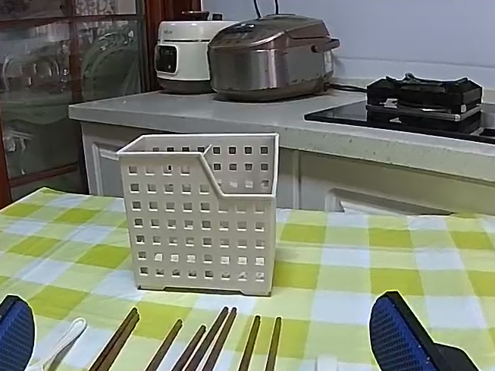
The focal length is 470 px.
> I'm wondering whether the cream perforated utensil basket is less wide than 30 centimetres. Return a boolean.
true
